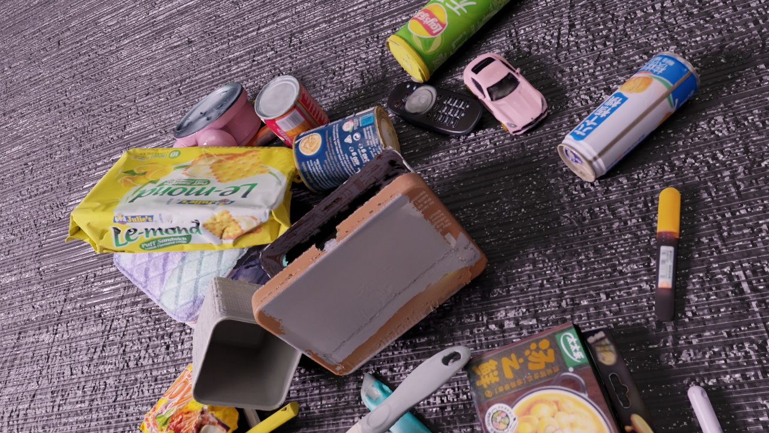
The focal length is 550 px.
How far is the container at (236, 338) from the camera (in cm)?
56.2
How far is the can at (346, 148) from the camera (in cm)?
65.7
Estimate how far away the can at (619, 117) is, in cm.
53.8
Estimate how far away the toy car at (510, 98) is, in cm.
62.9
